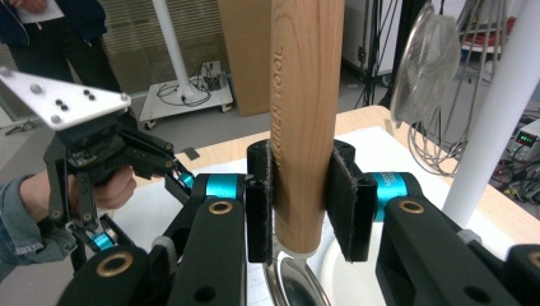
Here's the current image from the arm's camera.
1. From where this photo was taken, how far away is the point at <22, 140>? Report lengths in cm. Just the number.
205.2
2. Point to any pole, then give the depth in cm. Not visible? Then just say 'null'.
<493, 134>, 16.0cm
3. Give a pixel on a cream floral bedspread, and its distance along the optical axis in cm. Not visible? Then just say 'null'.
null
